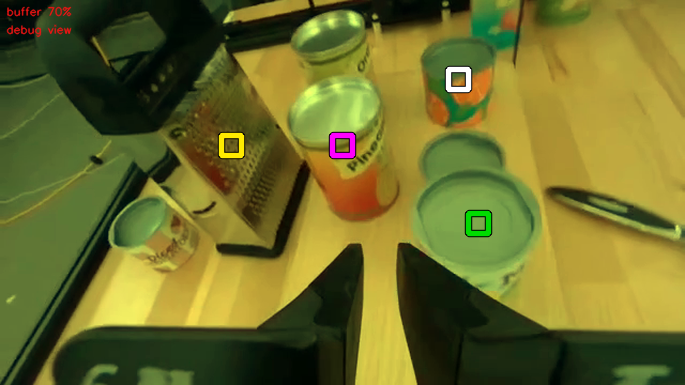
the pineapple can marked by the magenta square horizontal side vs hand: Left
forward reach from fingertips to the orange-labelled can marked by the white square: 20.8 centimetres
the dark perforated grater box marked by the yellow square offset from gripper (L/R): 10.7 centimetres left
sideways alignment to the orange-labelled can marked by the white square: 8.4 centimetres right
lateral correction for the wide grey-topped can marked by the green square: Right
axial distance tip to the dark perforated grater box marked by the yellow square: 19.4 centimetres
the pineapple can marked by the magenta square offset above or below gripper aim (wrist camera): 1.0 centimetres up
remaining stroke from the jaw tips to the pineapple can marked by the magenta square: 12.5 centimetres
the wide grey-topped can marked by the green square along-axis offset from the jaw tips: 7.2 centimetres
